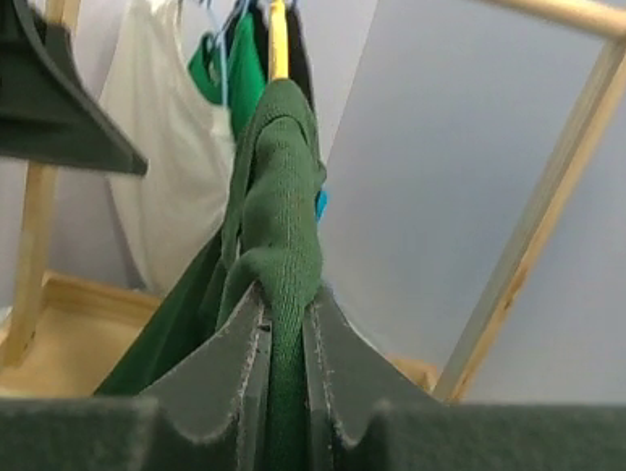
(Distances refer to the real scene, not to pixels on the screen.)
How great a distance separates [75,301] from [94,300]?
0.087 ft

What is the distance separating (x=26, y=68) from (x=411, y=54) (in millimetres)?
718

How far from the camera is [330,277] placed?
1.136 m

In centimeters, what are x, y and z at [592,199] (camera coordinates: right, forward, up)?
(33.3, 76.2, 4.3)

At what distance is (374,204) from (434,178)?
5.21 inches

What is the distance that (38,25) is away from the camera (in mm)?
407

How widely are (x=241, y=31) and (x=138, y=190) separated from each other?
0.333 m

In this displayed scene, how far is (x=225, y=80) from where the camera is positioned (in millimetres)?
546

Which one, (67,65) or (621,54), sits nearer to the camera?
(67,65)

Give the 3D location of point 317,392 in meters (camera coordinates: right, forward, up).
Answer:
(0.001, 0.083, -0.020)

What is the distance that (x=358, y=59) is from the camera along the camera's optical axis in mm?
1037

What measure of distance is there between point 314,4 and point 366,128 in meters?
0.216

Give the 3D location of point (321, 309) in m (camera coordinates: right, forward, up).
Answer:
(0.001, 0.120, -0.014)

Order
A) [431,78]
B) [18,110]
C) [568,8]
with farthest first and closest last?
1. [431,78]
2. [568,8]
3. [18,110]

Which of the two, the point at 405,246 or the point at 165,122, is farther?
the point at 405,246

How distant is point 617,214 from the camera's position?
0.742m

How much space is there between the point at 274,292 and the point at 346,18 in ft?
3.053

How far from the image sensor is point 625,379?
2.460 feet

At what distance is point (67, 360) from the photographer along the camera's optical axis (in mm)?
788

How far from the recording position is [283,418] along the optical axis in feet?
0.321

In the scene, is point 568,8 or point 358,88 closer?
point 568,8

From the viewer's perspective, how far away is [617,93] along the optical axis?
59.4 cm

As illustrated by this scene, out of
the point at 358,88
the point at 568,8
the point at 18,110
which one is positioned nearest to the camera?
the point at 18,110
